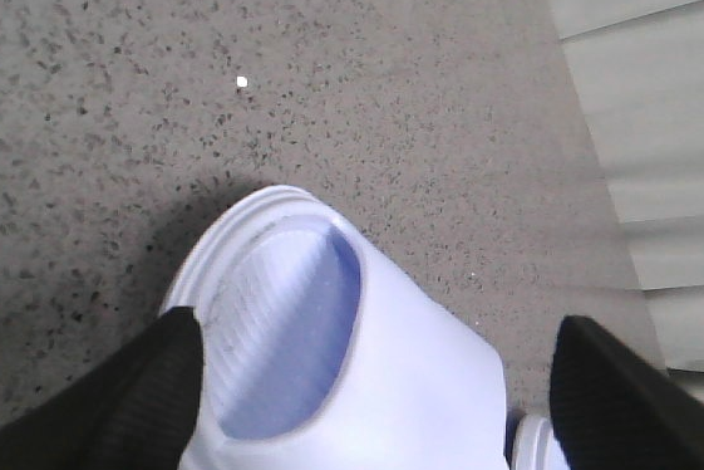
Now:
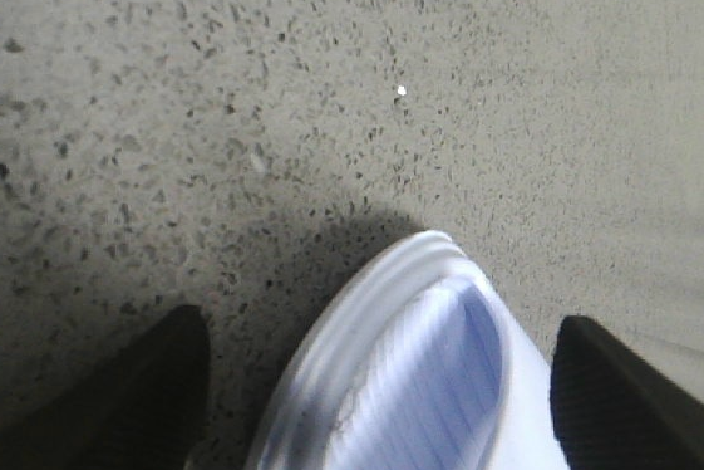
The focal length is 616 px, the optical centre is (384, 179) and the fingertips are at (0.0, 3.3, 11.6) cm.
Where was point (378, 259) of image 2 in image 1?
[231, 205]
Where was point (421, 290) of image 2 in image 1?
[272, 225]
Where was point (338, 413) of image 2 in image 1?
[209, 314]
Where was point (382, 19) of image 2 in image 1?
[208, 26]
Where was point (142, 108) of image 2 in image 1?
[5, 117]
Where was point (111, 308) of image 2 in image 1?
[11, 274]
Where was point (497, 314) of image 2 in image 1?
[355, 243]
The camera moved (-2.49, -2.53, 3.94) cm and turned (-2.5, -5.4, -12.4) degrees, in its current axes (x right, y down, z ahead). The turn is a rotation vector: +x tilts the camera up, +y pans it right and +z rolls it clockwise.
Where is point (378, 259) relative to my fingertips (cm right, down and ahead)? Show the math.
In image 1: (231, 205)
Lens distortion: small
Corrected for the turn = (231, 205) rotated by (2.5, 5.4, 12.4) degrees = (292, 151)
Parallax in y = 151 − 259 = -108 px
Pixels from centre = 151 − 179 = -28 px
Depth = (focal length × move down − pixels from centre × move ahead) ÷ parallax = (616 × (-2.53) − (-28) × 3.94) ÷ (-108) = (-1558.48 − (-110.32)) ÷ (-108) = -1448.16 ÷ (-108) = 13.4 cm
Right of the camera = (x − centre x) × depth ÷ focal length = (378 − 384) × 13.4 ÷ 616 = -0.1 cm
Down from the camera = (y − centre y) × depth ÷ focal length = (259 − 179) × 13.4 ÷ 616 = 1.7 cm
Offset = (right, down, depth) − fingertips = (-0.1, 1.7, 13.4) − (0.0, 3.3, 11.6) = (-0.1, -1.6, 1.8) cm
Between the fingers? no
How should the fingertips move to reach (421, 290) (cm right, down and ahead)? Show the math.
In image 1: (272, 225)
Lens distortion: small
Corrected for the turn = (272, 225) rotated by (2.5, 5.4, 12.4) degrees = (327, 179)
Parallax in y = 179 − 290 = -111 px
Pixels from centre = 179 − 179 = 0 px
Depth = (focal length × move down − pixels from centre × move ahead) ÷ parallax = (616 × (-2.53) − 0 × 3.94) ÷ (-111) = (-1558.48 − 0) ÷ (-111) = -1558.48 ÷ (-111) = 14.0 cm
Right of the camera = (x − centre x) × depth ÷ focal length = (421 − 384) × 14.0 ÷ 616 = 0.8 cm
Down from the camera = (y − centre y) × depth ÷ focal length = (290 − 179) × 14.0 ÷ 616 = 2.5 cm
Offset = (right, down, depth) − fingertips = (0.8, 2.5, 14.0) − (0.0, 3.3, 11.6) = (0.8, -0.8, 2.4) cm
Between the fingers? no
